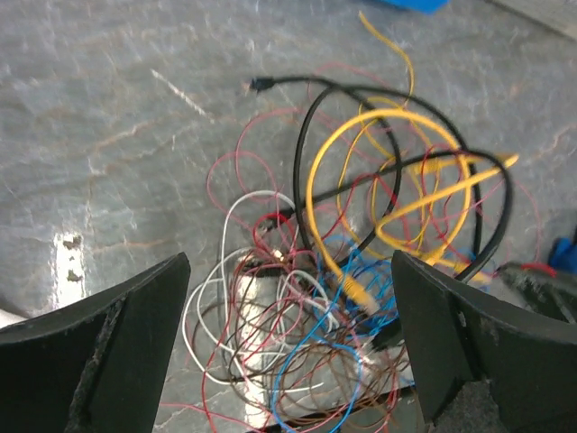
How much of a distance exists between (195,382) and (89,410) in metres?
0.257

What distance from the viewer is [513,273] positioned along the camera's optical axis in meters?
0.272

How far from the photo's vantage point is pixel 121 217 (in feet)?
0.960

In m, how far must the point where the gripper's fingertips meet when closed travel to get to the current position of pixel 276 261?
0.185

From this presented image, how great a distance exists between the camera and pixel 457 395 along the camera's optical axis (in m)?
0.090

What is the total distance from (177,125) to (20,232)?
14.8cm

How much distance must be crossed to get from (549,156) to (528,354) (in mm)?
590

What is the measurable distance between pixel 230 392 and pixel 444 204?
1.057ft

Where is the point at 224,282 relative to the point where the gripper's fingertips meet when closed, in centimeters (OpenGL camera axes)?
(-6.1, -4.0, -17.1)

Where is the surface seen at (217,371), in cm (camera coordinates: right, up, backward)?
(-6.8, -13.8, -31.7)

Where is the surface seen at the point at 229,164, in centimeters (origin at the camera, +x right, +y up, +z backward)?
(-6.0, 5.0, -33.1)

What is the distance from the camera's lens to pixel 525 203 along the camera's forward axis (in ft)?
1.636

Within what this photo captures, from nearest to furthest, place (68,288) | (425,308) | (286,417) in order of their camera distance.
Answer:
(425,308)
(68,288)
(286,417)

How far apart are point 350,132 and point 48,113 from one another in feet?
0.914

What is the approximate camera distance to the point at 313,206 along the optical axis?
36.2 cm

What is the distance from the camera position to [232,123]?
334 millimetres

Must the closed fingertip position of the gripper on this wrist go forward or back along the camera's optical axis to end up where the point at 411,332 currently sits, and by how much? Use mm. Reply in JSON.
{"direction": "back", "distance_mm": 25}

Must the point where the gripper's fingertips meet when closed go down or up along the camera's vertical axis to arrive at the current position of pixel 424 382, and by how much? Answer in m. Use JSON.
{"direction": "down", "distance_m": 0.035}

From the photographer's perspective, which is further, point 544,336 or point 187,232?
point 187,232

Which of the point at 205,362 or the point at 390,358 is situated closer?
the point at 205,362

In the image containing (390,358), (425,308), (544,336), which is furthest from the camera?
(390,358)

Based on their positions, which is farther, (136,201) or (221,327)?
(221,327)

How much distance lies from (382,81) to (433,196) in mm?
145

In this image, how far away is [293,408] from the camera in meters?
0.344

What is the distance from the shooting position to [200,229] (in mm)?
318

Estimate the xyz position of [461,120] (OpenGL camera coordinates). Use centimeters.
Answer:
(21.8, 12.7, -45.5)

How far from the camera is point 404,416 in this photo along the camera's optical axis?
0.393 metres
